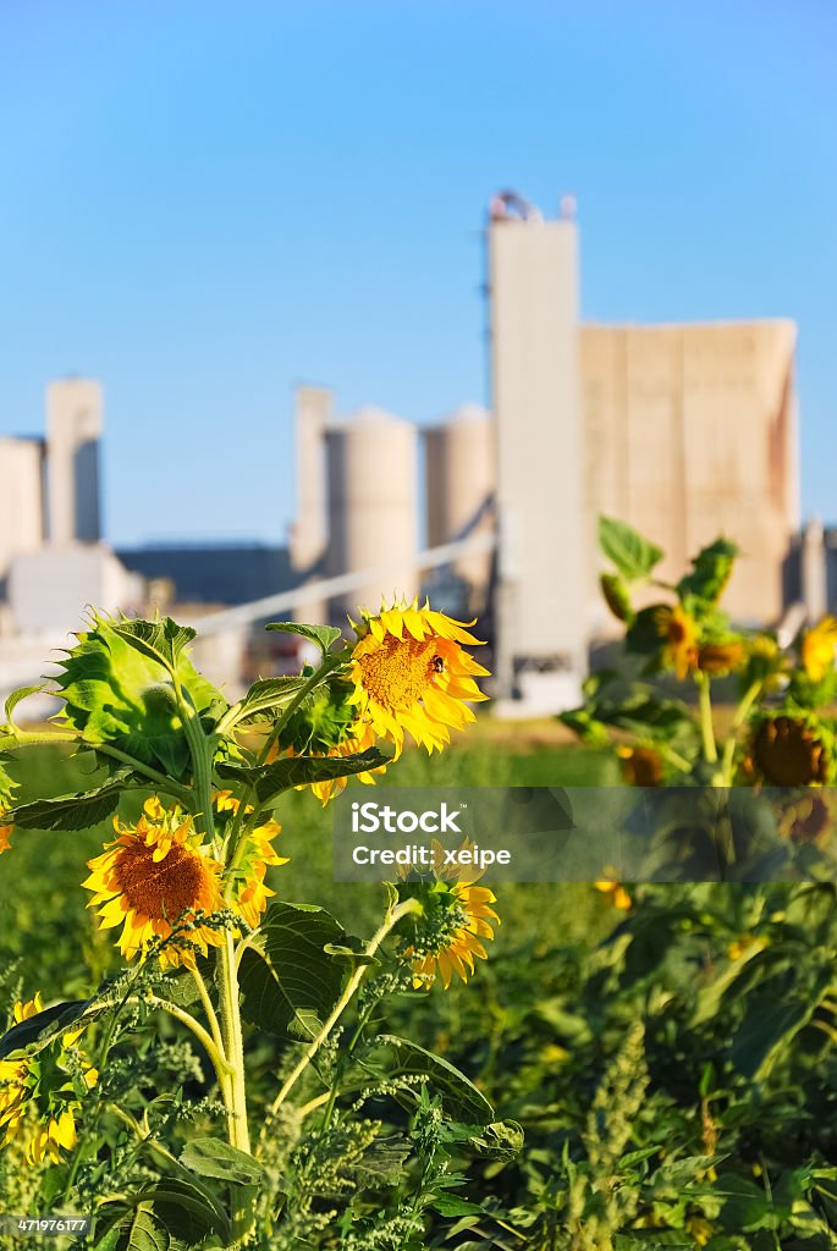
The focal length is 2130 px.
So how far is the green leaf at (302, 771) from the point at (190, 874)? (Unit: feet) Leave out the unit.

0.4

depth from camera for the green leaf at (302, 771)
(Unit: feet) Leave out the unit.

6.1

Kindly provide the distance between the green stem at (224, 971) and the wilting sunflower at (157, 885). (Unit: feet) Leave out the unit.

0.3

Depth to the point at (190, 874), please. (Unit: feet) Leave out the unit.

6.2

Checking: how far is the wilting sunflower at (157, 885) from my camera right now? (Unit: feet) Leave out the unit.

6.2

How far back from the lens is the green stem at (224, 971)? (Unit: feet) Leave out the unit.

6.2

